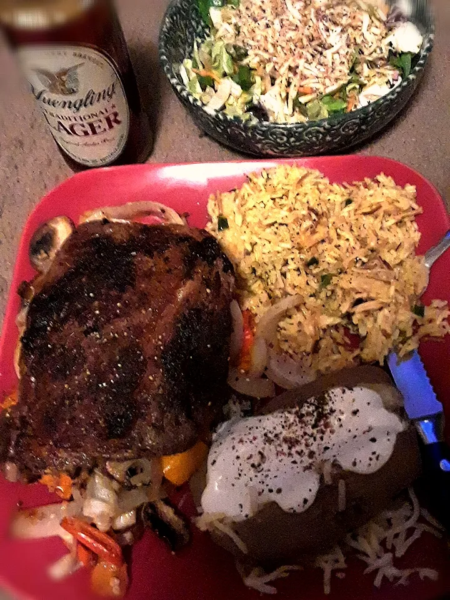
Q1. Need to know how long the orange bell pepper piece at x=94, y=540 is before moving on.
A1. 3.6 cm

Q2. Give your best guess for how wide the orange bell pepper piece at x=94, y=540 is.
A2. 1.0 cm

Q3. Would a 4 cm slot accommodate the baked potato widthwise? (yes/no)
A3. no

Q4. What depth does the camera see the baked potato at?
A4. 34.9 cm

Q5. Calculate the distance from the sliced onion at x=135, y=213 to the orange bell pepper piece at x=94, y=540.
A5. 18.2 cm

